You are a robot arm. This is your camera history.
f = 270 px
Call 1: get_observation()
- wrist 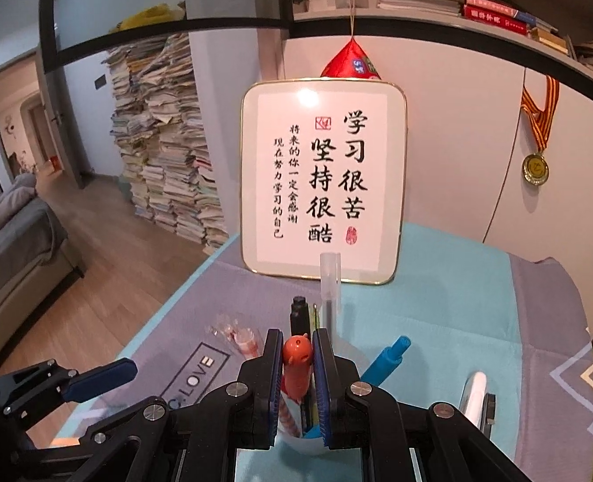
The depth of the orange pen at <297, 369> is eleven centimetres.
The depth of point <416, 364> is twenty-three centimetres.
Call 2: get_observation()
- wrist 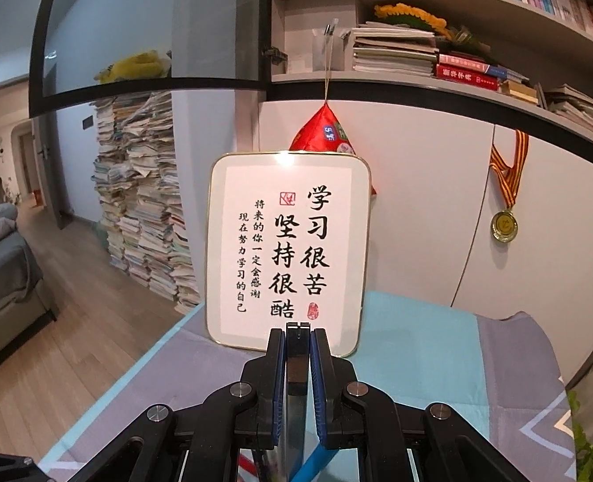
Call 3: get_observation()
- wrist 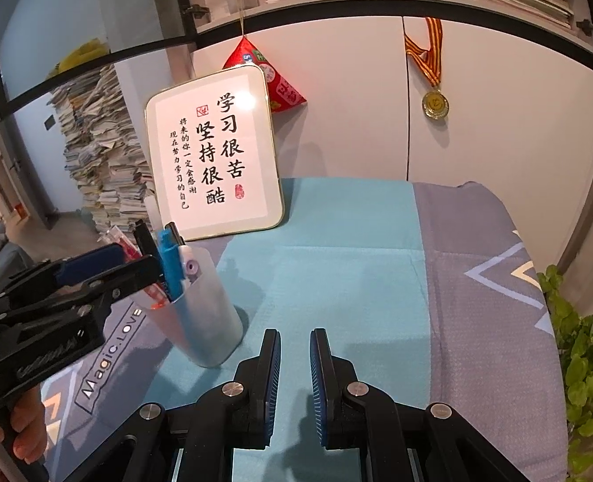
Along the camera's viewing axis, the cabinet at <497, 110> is forty-two centimetres out.
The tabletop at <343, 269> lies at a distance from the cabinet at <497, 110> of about fifty-two centimetres.
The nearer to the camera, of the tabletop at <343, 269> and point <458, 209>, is the tabletop at <343, 269>.
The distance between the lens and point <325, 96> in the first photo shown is twenty-eight centimetres.
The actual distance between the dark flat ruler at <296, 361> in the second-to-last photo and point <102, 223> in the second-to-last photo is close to one hundred seventy centimetres.
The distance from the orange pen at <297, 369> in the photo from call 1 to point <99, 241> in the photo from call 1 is one hundred eighty-one centimetres.
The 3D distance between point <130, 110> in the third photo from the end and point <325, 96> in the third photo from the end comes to one hundred nineteen centimetres.
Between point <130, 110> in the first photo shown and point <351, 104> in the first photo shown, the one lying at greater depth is point <130, 110> in the first photo shown.
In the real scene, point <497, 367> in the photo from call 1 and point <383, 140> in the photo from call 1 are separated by twenty-eight centimetres, point to point.
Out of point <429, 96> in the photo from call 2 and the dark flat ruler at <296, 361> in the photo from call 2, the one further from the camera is point <429, 96> in the photo from call 2.
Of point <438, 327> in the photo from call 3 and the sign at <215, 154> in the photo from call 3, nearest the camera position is point <438, 327> in the photo from call 3.
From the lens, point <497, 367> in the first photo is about twenty-one centimetres away.
